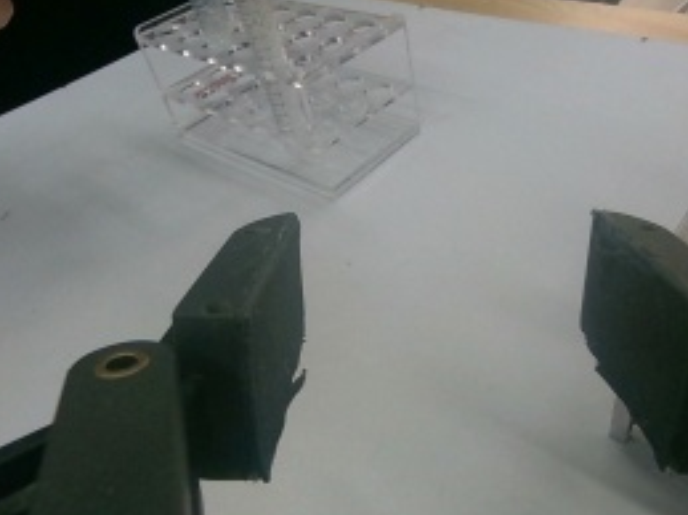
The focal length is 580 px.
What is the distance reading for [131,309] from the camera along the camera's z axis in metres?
0.291

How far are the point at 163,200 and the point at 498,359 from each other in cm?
22.7

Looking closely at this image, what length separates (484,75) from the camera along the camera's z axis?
39.6cm

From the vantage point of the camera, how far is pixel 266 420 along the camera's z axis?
8.2 cm

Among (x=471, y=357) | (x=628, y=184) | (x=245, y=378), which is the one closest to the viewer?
(x=245, y=378)

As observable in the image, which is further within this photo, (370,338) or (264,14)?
(264,14)

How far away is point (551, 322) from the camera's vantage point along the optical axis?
231 millimetres

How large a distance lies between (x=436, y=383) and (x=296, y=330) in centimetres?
13.6

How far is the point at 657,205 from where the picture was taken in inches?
10.56

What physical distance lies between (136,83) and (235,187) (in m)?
0.206

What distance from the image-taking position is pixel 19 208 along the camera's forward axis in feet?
1.253

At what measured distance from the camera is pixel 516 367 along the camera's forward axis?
0.219m

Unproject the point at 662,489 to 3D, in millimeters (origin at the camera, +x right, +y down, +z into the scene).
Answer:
(102, 75, 174)

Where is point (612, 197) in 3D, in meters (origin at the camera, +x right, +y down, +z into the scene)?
(0.136, -0.030, 0.279)

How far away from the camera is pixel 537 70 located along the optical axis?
38.8 centimetres

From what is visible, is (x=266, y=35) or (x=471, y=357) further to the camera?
(x=266, y=35)

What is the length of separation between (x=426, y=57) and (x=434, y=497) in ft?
1.108
